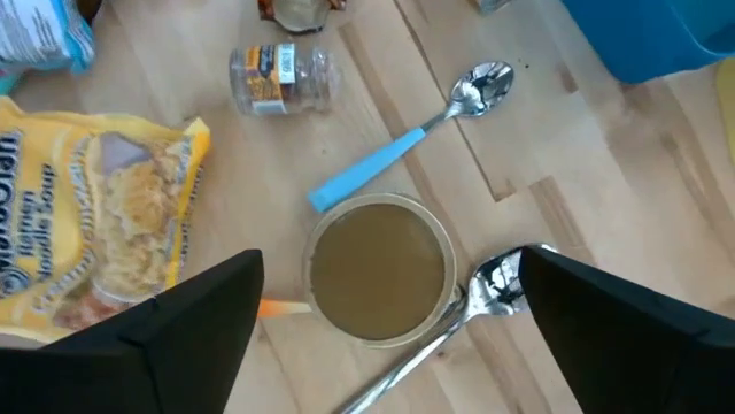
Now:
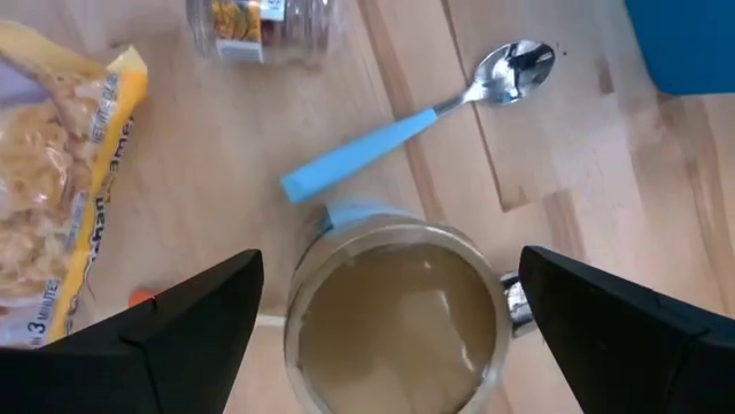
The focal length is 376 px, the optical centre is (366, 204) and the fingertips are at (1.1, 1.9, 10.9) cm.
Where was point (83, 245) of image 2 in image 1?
[175, 257]
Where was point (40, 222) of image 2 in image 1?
[149, 241]
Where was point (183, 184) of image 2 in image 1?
[239, 208]
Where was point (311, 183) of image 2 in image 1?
[332, 195]
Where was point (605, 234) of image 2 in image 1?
[594, 208]
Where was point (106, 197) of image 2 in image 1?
[188, 224]
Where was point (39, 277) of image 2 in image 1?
[149, 281]
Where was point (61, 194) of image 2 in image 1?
[160, 221]
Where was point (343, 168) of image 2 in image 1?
[356, 182]
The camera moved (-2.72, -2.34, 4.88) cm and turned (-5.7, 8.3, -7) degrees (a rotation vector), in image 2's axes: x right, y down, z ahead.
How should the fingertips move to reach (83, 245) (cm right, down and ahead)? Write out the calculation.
Same point in image 1: (175, 257)
Lens distortion: small
Without the rotation = (175, 257) rotated by (5.7, -8.3, 7) degrees = (99, 193)
Disparity in y = 193 − 245 = -52 px
Pixels from centre = 193 − 204 = -11 px
Depth = (focal length × move down − pixels from centre × move ahead) ÷ disparity = (376 × (-2.34) − (-11) × 4.88) ÷ (-52) = (-879.84 − (-53.68)) ÷ (-52) = -826.16 ÷ (-52) = 15.9 cm
Right of the camera ≈ -12.2 cm
Down from the camera ≈ 1.8 cm
Offset = (right, down, depth) − fingertips = (-12.2, 1.8, 15.9) − (1.1, 1.9, 10.9) = (-13.3, -0.1, 5.0) cm
Between the fingers? no
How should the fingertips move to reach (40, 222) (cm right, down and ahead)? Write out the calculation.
Same point in image 1: (149, 241)
Lens distortion: small
Without the rotation = (149, 241) rotated by (5.7, -8.3, 7) degrees = (69, 172)
Disparity in y = 172 − 222 = -50 px
Pixels from centre = 172 − 204 = -32 px
Depth = (focal length × move down − pixels from centre × move ahead) ÷ disparity = (376 × (-2.34) − (-32) × 4.88) ÷ (-50) = (-879.84 − (-156.16)) ÷ (-50) = -723.68 ÷ (-50) = 14.5 cm
Right of the camera ≈ -12.8 cm
Down from the camera ≈ 0.7 cm
Offset = (right, down, depth) − fingertips = (-12.8, 0.7, 14.5) − (1.1, 1.9, 10.9) = (-13.9, -1.2, 3.6) cm
Between the fingers? no
